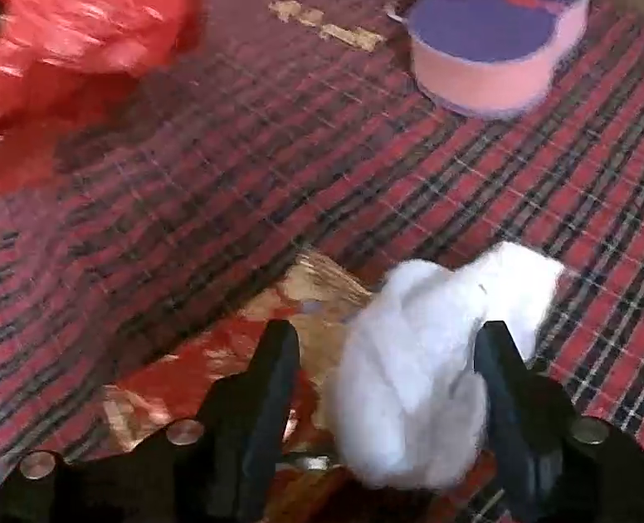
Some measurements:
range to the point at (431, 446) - 106mm
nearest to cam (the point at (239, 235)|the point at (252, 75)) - the point at (239, 235)
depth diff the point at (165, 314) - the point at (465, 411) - 66mm
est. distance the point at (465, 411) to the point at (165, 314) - 108mm
